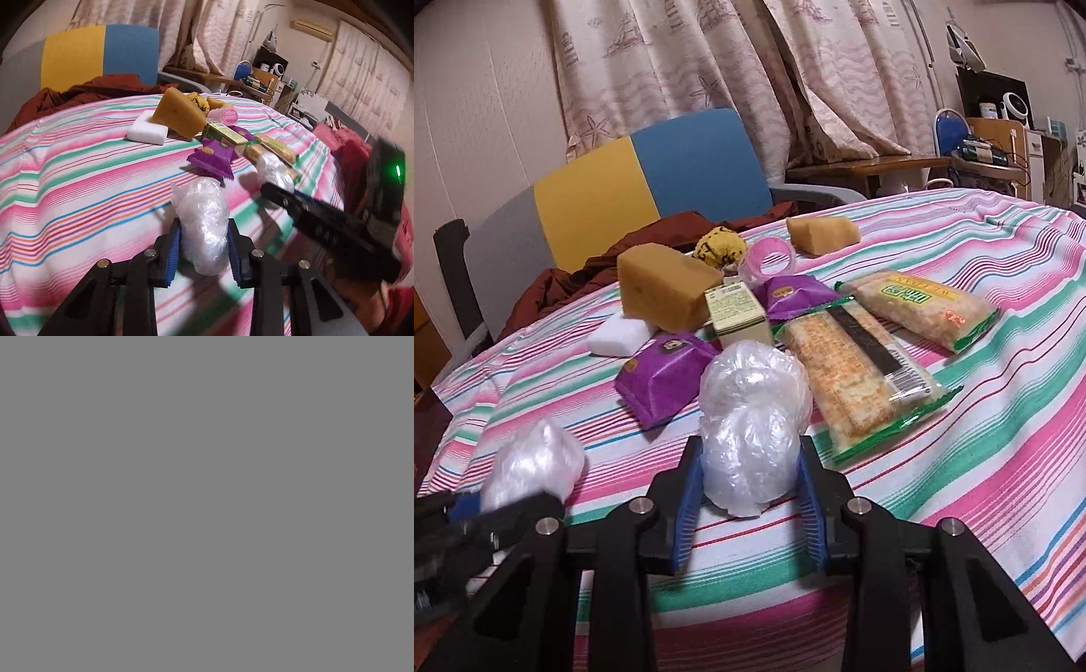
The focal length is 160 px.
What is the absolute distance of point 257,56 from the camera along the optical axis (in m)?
1.76

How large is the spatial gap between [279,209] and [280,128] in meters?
0.39

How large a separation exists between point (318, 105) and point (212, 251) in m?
3.07

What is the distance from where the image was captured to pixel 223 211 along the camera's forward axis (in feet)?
0.37

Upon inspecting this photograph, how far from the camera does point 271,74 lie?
1751 millimetres

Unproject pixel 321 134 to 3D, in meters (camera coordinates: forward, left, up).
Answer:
(1.113, -1.082, 0.427)

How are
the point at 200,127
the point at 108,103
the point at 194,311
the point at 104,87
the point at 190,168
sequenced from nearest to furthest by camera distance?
the point at 194,311 < the point at 190,168 < the point at 200,127 < the point at 108,103 < the point at 104,87

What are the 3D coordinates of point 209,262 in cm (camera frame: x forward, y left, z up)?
(9.0, -0.4, -5.2)

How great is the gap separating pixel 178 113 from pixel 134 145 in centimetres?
8.0

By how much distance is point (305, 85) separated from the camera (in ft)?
6.85

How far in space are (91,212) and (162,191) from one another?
73mm

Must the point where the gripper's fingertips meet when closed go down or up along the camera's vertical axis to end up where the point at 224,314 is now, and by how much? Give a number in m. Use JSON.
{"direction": "down", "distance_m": 0.062}

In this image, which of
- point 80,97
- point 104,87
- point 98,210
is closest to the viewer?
point 98,210

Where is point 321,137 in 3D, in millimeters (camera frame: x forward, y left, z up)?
(999, -962, 351)

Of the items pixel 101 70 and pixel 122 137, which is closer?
pixel 122 137

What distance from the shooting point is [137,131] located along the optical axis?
8.04 inches

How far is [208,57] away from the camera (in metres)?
1.06

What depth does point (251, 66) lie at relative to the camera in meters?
1.71

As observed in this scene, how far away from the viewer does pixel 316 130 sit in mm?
1220

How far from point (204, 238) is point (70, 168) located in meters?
0.17

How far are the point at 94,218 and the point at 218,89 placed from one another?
1228 millimetres

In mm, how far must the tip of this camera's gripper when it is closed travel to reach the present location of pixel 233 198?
56

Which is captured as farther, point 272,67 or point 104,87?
point 272,67

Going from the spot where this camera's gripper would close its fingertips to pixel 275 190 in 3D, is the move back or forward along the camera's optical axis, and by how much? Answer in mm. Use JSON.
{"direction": "forward", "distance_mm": 25}

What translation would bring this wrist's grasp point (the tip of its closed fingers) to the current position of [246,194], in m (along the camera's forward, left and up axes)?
(0.052, -0.051, 0.019)

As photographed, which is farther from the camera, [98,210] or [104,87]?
[104,87]

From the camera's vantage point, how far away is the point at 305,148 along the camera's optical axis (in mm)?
387
